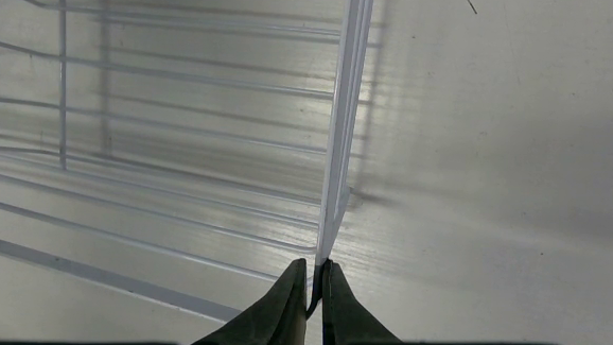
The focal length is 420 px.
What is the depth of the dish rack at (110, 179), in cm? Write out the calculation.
Real span ~ 20.3 cm
Edge pixels: (179, 5), (179, 307)
Apparent span = 307 - 5 = 302 px
Depth = focal length * real span / apparent span = 420 * 20.3 / 302 = 28.2 cm
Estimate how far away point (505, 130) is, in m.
0.219
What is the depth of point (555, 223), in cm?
22.1
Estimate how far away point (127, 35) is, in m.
0.271
